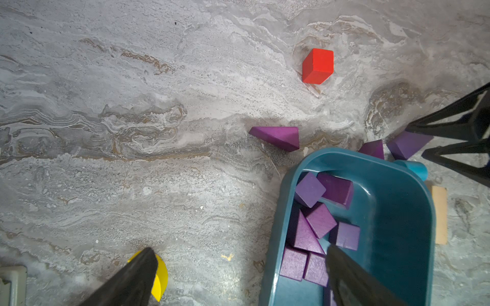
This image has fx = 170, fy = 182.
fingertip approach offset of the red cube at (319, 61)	18.8 cm.
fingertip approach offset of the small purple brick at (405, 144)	16.0 cm.
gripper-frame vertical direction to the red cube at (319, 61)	Up.
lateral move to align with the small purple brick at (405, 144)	23.3 cm to the right.
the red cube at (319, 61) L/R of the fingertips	Right.
